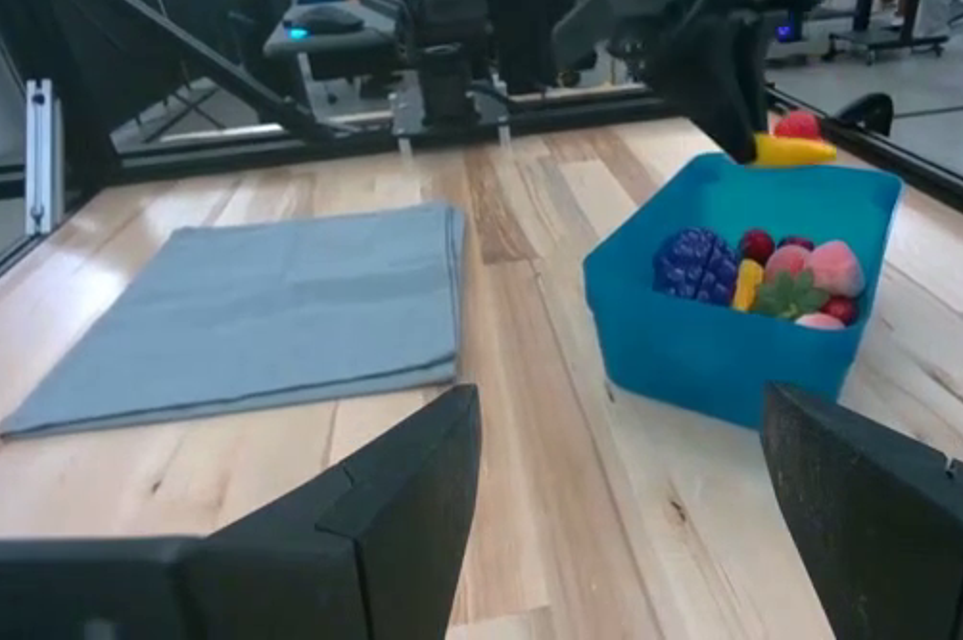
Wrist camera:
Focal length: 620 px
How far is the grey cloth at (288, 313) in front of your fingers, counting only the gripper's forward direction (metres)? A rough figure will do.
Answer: 0.27 metres
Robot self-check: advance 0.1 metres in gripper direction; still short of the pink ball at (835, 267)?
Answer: Yep
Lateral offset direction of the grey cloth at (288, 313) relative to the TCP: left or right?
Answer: Left
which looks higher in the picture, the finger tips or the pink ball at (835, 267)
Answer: The pink ball at (835, 267)
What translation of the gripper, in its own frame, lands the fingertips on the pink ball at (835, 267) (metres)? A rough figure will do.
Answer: Right 0.14 metres, down 0.05 metres, forward 0.22 metres
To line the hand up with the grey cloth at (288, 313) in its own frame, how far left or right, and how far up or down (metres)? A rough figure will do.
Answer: Left 0.18 metres, down 0.09 metres
